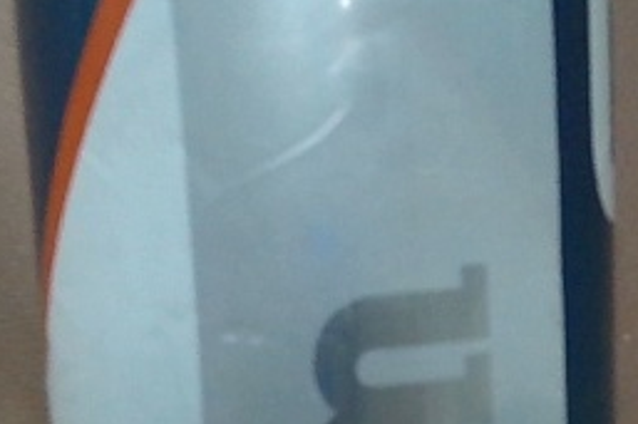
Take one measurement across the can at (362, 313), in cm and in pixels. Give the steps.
Physical span ≈ 5.9 cm
Endpoints: (47, 316), (608, 312)
Apparent span = √((608 − 47)² + (316 − 312)²) = 561 px
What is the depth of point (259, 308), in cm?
9.1
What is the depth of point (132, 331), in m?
0.094
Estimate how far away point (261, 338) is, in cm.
9.2
